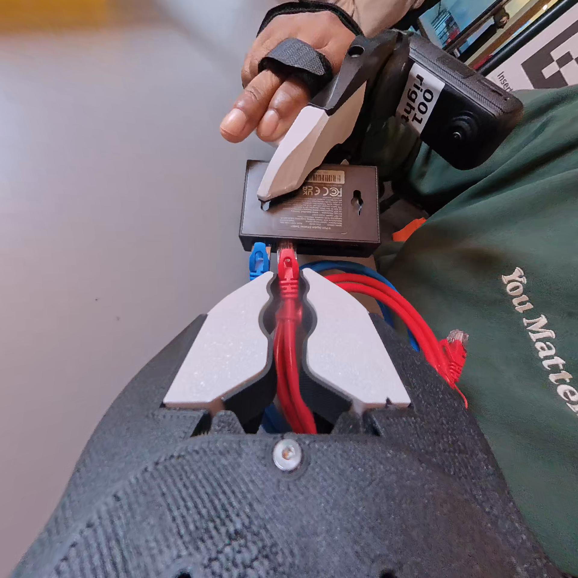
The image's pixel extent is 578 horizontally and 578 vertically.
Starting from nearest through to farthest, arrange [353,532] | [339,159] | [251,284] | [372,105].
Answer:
[353,532]
[251,284]
[372,105]
[339,159]

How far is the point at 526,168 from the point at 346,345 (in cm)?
33.4

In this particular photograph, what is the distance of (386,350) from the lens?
0.260ft

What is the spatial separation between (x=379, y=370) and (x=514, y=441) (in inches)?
8.82

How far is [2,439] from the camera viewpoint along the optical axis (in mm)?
98

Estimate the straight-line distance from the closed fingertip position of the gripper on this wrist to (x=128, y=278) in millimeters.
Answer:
95

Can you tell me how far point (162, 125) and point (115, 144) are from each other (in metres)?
0.047

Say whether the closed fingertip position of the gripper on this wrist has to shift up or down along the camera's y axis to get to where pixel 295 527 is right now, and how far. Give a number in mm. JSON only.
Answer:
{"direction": "down", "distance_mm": 49}

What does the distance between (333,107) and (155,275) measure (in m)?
0.142

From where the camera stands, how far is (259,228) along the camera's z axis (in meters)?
0.141

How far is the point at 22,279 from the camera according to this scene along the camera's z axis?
0.118 metres

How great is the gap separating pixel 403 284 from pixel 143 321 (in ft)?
0.879

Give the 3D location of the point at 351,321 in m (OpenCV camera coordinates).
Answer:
(0.024, 0.012, 0.091)

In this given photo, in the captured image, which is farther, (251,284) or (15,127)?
(15,127)

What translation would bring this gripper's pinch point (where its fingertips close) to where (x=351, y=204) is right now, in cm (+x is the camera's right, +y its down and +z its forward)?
(3.8, -4.2, 0.2)

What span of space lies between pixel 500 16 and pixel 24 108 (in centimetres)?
101.7

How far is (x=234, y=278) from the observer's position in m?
0.186

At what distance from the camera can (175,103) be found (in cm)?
21.1

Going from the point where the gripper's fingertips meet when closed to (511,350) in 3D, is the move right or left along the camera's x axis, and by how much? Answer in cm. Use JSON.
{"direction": "right", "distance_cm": 19.6}

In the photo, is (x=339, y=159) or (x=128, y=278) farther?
(x=339, y=159)

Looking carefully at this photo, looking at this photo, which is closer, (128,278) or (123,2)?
(128,278)

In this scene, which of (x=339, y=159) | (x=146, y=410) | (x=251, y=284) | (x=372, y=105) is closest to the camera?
(x=146, y=410)

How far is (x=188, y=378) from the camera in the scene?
0.227 ft

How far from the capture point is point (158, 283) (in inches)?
6.04

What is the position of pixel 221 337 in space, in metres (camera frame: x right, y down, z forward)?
(-0.023, 0.017, 0.083)

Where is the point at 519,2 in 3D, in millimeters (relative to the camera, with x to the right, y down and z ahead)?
(2881, -3585, 3032)

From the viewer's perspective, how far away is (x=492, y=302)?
0.759 ft
